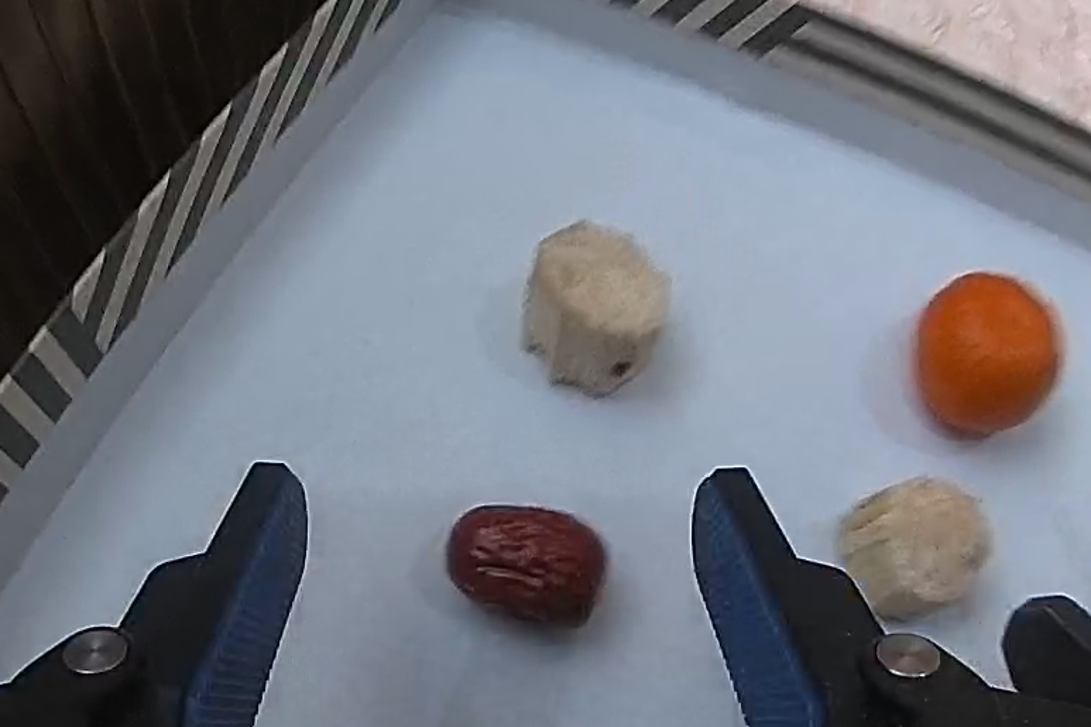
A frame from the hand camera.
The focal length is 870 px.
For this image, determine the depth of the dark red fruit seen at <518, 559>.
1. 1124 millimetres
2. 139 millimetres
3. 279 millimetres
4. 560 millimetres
2
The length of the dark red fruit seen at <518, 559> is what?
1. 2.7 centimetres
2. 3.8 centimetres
1
